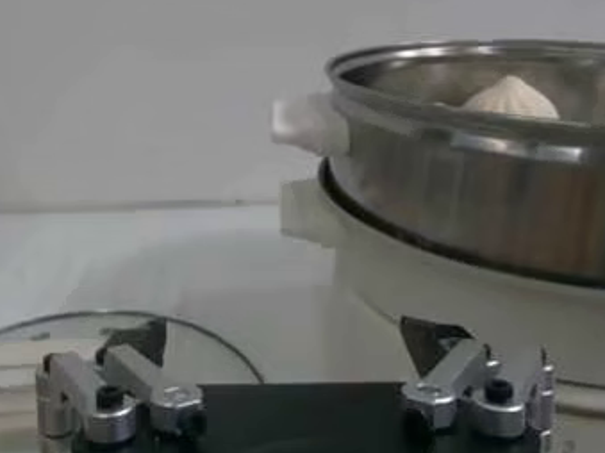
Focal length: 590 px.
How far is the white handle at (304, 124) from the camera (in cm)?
34.6
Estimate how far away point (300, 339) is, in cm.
47.0
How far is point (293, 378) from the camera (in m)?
0.426
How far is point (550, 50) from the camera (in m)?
0.471
